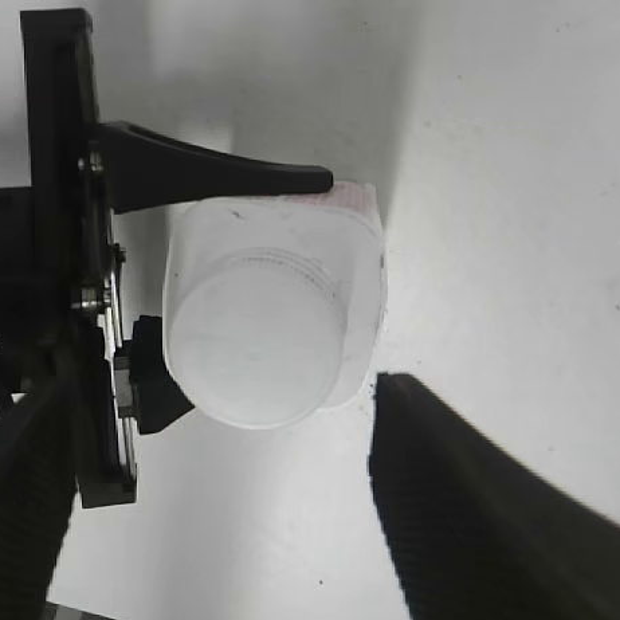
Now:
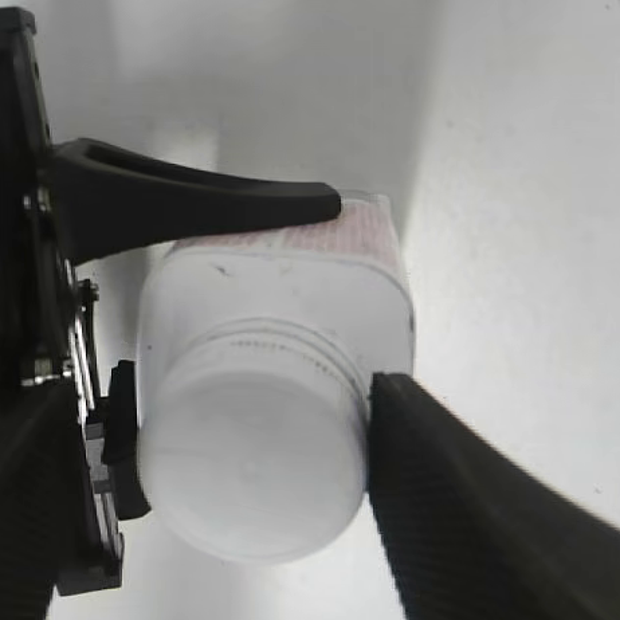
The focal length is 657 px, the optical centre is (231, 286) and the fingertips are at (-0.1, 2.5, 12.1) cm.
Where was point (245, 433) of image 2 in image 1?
[251, 320]
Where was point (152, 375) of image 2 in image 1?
[178, 293]
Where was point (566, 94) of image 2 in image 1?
[527, 102]
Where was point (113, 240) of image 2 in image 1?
[149, 196]
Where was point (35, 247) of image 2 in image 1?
[86, 201]
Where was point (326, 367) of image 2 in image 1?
[314, 279]
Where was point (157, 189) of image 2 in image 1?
[188, 155]
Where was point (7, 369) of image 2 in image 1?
[60, 294]
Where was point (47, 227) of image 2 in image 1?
[96, 187]
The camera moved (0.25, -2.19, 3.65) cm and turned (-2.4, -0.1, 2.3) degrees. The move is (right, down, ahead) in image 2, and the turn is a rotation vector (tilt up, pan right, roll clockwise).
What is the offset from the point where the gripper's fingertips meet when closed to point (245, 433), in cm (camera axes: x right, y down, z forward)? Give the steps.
Match in image 1: (251, 320)
Lens distortion: small
With the camera's turn undone = (251, 320) rotated by (2.4, 0.1, -2.3) degrees = (253, 292)
Parallax in y = 292 - 433 = -141 px
Pixels from centre = 292 - 286 = 6 px
Depth = (focal length × move down - pixels from centre × move ahead) / parallax = (657 × (-2.19) - 6 × 3.65) / (-141) = (-1438.83 - 21.9) / (-141) = -1460.73 / (-141) = 10.4 cm
Right of the camera = (x - centre x) × depth / focal length = (245 - 231) × 10.4 / 657 = 0.2 cm
Down from the camera = (y - centre y) × depth / focal length = (433 - 286) × 10.4 / 657 = 2.3 cm
From the fingertips = (right, down, depth) - fingertips = (0.2, 2.3, 10.4) - (-0.1, 2.5, 12.1) = (0.3, -0.2, -1.7) cm
Between the fingers? yes
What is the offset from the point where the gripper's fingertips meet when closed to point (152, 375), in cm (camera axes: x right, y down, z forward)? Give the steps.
Match in image 1: (178, 293)
Lens distortion: small
With the camera's turn undone = (178, 293) rotated by (2.4, 0.1, -2.3) degrees = (179, 268)
Parallax in y = 268 - 375 = -107 px
Pixels from centre = 268 - 286 = -18 px
Depth = (focal length × move down - pixels from centre × move ahead) / parallax = (657 × (-2.19) - (-18) × 3.65) / (-107) = (-1438.83 - (-65.7)) / (-107) = -1373.13 / (-107) = 12.8 cm
Right of the camera = (x - centre x) × depth / focal length = (152 - 231) × 12.8 / 657 = -1.5 cm
Down from the camera = (y - centre y) × depth / focal length = (375 - 286) × 12.8 / 657 = 1.7 cm
From the fingertips = (right, down, depth) - fingertips = (-1.5, 1.7, 12.8) - (-0.1, 2.5, 12.1) = (-1.4, -0.8, 0.7) cm
Between the fingers? maybe
